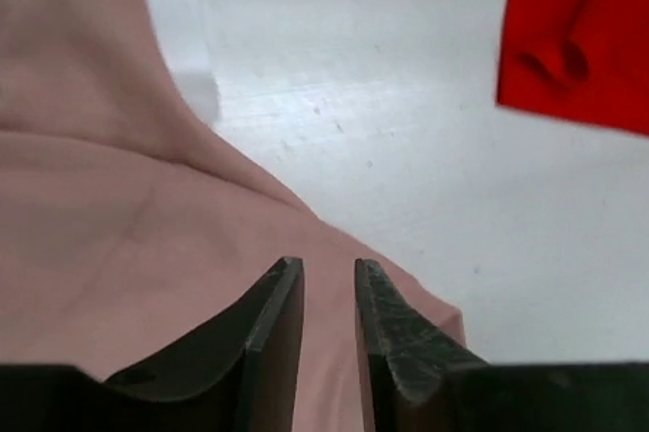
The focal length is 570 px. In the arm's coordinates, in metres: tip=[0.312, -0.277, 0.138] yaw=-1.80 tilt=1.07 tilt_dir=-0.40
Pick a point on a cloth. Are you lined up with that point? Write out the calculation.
Cloth: at (67, 220)
Where the gripper would land if lowered vertically: (254, 279)
Error right in the picture ≈ -0.079 m
Error up in the picture ≈ 0.023 m
Picture right, in the arm's axes = (cos(yaw), sin(yaw)) = (cos(-1.80), sin(-1.80)) = (-0.227, -0.974)
Picture up, in the arm's axes = (-sin(yaw), cos(yaw)) = (0.974, -0.227)
Move = error right × picture right + error up × picture up = -0.079 × (-0.227, -0.974) + 0.023 × (0.974, -0.227) = (0.040, 0.072) m
Goal = tip + move = (0.312, -0.277) + (0.040, 0.072) = (0.352, -0.205) m
Length of the move = √(0.040² + 0.072²) = 0.082 m
Lined up (within 0.02 m)? 0.082 ≥ 0.02, so no
